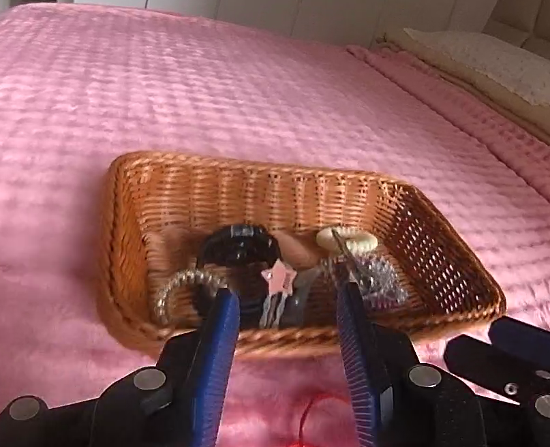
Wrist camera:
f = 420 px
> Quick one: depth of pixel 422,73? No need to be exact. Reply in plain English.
About 1.23m from the camera.
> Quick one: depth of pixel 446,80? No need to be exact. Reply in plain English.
About 1.22m from the camera.
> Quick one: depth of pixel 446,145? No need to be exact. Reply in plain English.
About 0.76m from the camera.
